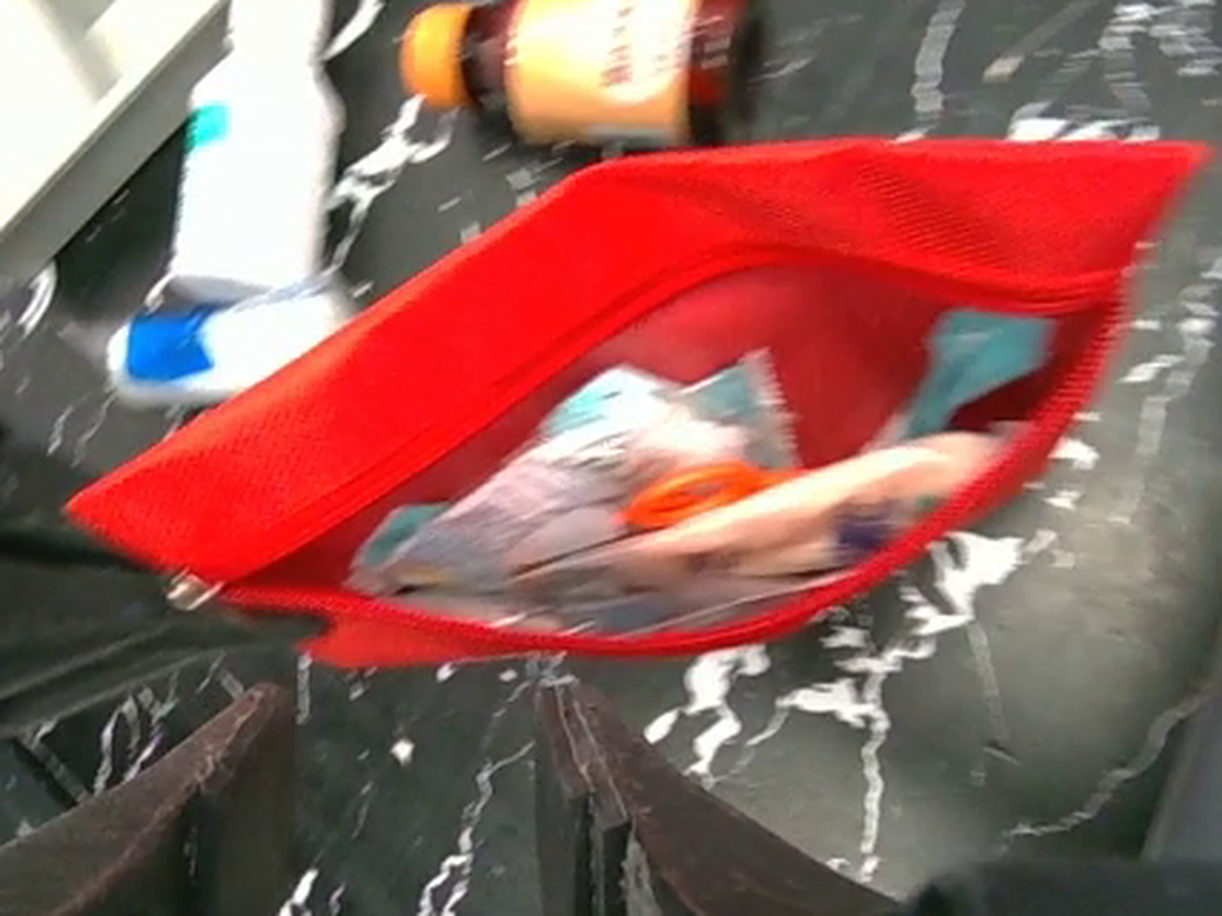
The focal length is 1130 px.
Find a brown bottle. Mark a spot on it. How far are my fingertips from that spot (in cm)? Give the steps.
Where the fingertips would meet: at (412, 701), depth ≈ 14.9 cm
Brown bottle: at (602, 55), depth ≈ 29.5 cm
Ahead = object depth - fingertip depth = 29.5 - 14.9 = 14.6 cm
Right of the fingertips ≈ 4.2 cm
Down from the fingertips ≈ -15.3 cm
Distance = √(ahead² + right² + down²) = √(14.6² + 4.2² + (-15.3)²) = 21.6 cm
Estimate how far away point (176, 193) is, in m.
0.408
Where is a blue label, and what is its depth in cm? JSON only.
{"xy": [173, 347], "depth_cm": 36.4}
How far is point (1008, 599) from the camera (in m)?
0.284
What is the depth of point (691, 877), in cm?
8.0
